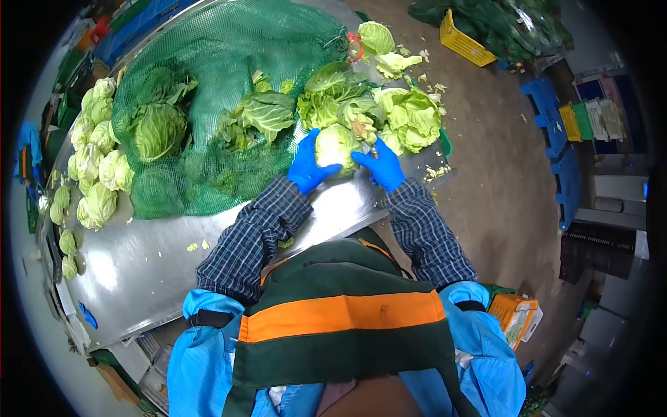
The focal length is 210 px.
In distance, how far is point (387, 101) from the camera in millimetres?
490

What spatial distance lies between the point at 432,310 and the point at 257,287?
27.2cm

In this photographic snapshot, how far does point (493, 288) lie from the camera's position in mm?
1345

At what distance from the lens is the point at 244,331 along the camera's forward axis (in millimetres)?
198

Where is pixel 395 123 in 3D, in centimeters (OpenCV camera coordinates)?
(16.1, -25.6, 55.1)

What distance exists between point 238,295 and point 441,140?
126.9 cm

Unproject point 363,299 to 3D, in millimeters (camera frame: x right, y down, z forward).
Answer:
(28, 92, 218)

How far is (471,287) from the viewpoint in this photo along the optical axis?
0.907 ft

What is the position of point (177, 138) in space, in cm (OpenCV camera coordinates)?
(-43.6, -20.4, 43.0)

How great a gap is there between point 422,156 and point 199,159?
60.6cm

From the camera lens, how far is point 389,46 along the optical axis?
1.663 ft

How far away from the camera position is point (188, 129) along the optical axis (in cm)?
48.7

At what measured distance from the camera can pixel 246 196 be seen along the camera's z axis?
492 mm

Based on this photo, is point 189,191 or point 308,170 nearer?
point 308,170

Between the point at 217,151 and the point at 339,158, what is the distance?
29.2cm

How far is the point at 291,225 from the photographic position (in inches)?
14.78

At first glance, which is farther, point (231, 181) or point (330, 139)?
point (231, 181)

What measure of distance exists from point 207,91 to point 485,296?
0.816m

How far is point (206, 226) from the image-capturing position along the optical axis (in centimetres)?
52.0

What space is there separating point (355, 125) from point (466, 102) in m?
1.684
